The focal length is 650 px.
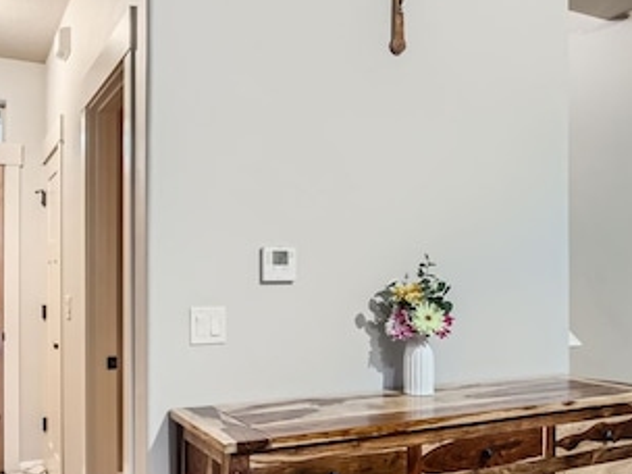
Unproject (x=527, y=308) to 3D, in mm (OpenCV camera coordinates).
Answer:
(852, 297, 2705)

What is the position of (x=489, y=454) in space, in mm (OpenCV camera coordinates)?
(519, 656, 1962)

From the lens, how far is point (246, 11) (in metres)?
2.16

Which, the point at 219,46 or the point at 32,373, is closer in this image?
the point at 219,46

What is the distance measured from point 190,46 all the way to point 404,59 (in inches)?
32.7

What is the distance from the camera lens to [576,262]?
12.5 ft

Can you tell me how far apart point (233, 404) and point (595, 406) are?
1.19m

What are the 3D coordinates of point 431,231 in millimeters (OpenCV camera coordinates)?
(425, -15, 2482)

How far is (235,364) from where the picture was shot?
2054 millimetres

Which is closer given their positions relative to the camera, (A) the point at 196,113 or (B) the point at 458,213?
(A) the point at 196,113

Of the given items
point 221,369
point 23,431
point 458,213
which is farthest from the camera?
point 23,431

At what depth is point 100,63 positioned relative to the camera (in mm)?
2522

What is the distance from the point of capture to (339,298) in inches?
89.2

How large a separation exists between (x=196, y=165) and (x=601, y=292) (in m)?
2.60

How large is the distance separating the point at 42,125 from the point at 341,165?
9.45 ft

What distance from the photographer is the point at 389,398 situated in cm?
216

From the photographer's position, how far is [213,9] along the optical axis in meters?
2.10

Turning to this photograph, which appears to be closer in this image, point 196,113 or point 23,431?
point 196,113

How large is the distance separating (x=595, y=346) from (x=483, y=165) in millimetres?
1621

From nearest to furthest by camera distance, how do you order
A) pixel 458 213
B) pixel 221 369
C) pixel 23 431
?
pixel 221 369, pixel 458 213, pixel 23 431

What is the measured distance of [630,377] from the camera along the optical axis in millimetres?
3530

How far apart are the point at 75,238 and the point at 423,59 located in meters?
1.73

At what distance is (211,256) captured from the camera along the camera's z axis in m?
2.04
